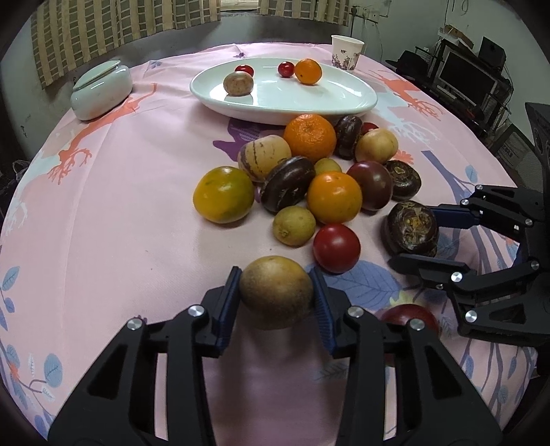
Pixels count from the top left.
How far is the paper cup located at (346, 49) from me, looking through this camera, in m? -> 0.314 m
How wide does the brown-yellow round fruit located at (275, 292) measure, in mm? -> 35 mm
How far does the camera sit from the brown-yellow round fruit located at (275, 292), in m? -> 0.096 m
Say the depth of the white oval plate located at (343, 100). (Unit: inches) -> 10.4 in
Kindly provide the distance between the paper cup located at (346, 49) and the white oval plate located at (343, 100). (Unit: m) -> 0.186 m
